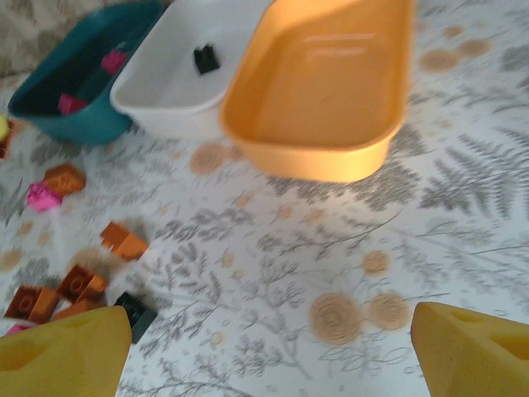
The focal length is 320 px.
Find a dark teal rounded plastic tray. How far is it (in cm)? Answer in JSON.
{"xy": [118, 26], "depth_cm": 52.3}
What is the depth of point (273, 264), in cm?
28.4
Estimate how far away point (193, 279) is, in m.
0.30
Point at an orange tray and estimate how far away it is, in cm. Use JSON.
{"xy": [312, 109], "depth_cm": 36.2}
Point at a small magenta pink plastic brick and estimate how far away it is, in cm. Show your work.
Location: (43, 198)
Edges: (29, 188), (52, 207)
Size in pixels = sqrt((52 - 29)^2 + (207 - 188)^2) = 30 px
Real size: about 3.4 cm
Distance from the camera = focal length * real size / size in pixels = 320 * 3.4 / 30 = 36.3 cm
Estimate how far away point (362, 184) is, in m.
0.30
